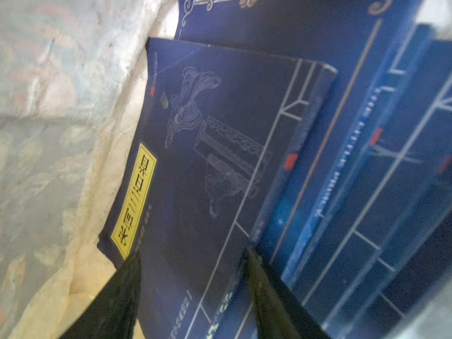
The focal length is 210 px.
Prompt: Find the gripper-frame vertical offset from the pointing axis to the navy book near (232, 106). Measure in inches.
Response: 2 in up

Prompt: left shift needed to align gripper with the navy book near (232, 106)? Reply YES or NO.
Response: NO

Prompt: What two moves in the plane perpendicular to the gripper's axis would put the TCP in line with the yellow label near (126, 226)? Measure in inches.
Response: 2 in left and 2 in down

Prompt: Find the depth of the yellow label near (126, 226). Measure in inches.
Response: 7 in

